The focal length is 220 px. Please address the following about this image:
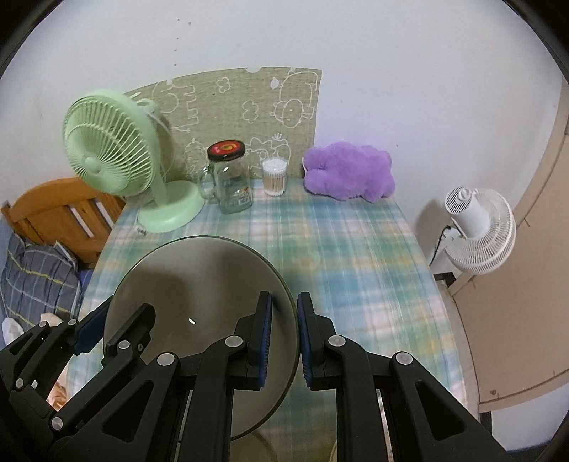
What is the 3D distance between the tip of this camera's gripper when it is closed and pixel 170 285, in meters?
0.085

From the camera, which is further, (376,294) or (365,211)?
(365,211)

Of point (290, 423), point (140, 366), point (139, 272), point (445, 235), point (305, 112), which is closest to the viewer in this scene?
point (140, 366)

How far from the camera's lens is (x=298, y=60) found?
0.325 metres

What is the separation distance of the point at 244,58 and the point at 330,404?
603 millimetres

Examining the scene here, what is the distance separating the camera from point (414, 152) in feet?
1.613

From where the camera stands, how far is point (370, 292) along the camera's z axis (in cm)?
34.4

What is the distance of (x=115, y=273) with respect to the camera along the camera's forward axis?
34.7 cm

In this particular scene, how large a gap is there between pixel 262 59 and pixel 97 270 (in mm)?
553

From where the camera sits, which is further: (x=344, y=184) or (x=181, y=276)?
(x=344, y=184)

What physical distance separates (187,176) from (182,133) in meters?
0.122

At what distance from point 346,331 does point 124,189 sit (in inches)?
16.99

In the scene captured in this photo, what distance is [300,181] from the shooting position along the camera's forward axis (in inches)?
21.06

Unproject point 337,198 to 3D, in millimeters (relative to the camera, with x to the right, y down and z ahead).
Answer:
(125, -103, 487)

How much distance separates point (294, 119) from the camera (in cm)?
43.3

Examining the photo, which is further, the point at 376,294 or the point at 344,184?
the point at 344,184

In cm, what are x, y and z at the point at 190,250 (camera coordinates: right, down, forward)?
(-6.3, 0.5, 13.9)

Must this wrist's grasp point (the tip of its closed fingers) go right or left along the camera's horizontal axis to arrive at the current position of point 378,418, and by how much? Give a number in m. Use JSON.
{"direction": "right", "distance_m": 0.025}

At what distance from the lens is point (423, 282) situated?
1.159 feet

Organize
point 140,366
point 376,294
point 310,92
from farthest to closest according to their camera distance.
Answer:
1. point 310,92
2. point 376,294
3. point 140,366

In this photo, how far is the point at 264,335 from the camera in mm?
83

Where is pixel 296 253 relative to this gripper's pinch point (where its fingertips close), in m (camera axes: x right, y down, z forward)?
(0.024, -0.019, 0.264)

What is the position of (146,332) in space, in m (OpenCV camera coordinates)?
(-0.083, 0.054, 0.107)

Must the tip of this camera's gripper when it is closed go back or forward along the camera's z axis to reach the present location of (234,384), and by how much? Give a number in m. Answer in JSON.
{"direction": "back", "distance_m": 0.064}

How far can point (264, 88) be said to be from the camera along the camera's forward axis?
372mm

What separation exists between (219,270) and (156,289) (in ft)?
0.167

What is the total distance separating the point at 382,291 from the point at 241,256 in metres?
0.298
